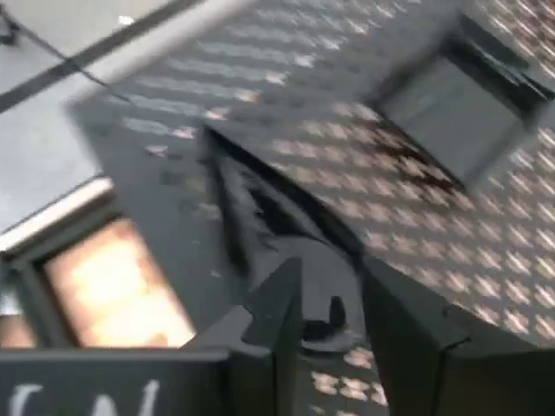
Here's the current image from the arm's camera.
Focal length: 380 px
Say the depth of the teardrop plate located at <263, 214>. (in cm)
15.3 cm
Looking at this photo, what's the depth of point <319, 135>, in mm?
163 mm
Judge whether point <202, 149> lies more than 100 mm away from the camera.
yes
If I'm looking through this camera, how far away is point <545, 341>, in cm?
12.8 cm
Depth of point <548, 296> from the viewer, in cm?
13.3 cm
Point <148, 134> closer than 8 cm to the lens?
no
